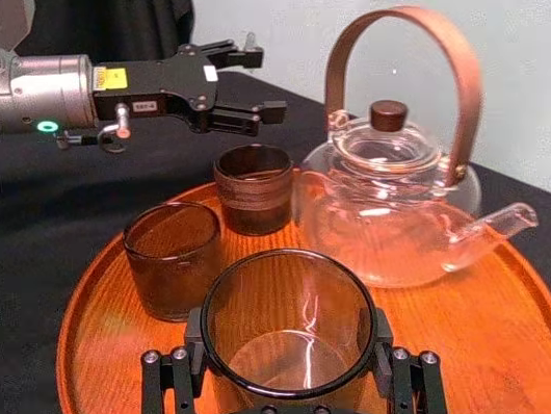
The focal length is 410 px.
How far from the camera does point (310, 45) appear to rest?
64.2 centimetres

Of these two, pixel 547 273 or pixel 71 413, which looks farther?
pixel 547 273

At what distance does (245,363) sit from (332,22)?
529 mm

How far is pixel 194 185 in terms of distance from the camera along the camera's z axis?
1.495ft

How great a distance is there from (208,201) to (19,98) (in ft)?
0.613

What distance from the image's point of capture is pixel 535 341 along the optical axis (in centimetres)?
25.8

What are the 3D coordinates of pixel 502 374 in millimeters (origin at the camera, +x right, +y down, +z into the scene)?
(134, 99, 242)

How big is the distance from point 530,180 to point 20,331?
49.1cm

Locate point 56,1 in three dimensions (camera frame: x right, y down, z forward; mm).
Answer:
(-450, -422, 822)

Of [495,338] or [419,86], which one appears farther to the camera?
[419,86]

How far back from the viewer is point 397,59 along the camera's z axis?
518mm

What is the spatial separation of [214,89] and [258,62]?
8.0 cm

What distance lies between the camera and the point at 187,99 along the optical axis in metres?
0.319

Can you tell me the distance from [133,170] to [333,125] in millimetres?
272

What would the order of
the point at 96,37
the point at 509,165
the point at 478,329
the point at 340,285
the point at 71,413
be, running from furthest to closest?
the point at 96,37, the point at 509,165, the point at 478,329, the point at 71,413, the point at 340,285

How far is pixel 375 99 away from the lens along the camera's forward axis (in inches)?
22.44

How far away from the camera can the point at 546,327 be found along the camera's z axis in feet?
0.870

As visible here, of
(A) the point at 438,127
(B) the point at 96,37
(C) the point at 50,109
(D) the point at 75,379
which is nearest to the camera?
(D) the point at 75,379

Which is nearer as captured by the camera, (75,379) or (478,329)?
(75,379)

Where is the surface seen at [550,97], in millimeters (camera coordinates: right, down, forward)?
(264, -105, 389)

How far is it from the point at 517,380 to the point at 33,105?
1.206ft

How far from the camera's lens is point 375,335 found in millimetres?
164

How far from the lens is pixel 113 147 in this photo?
1.116 feet
